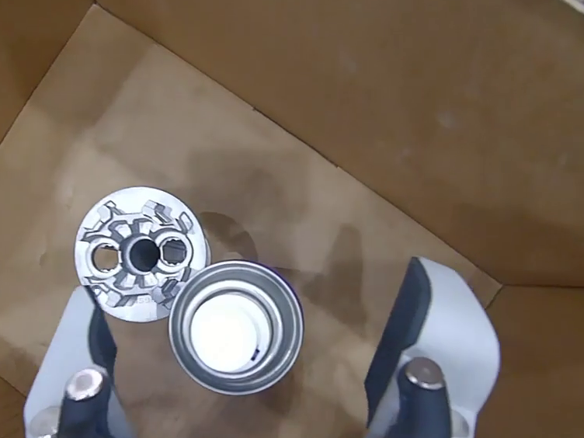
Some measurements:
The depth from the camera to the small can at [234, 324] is 11.2 cm.
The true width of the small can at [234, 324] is 4.0 cm.
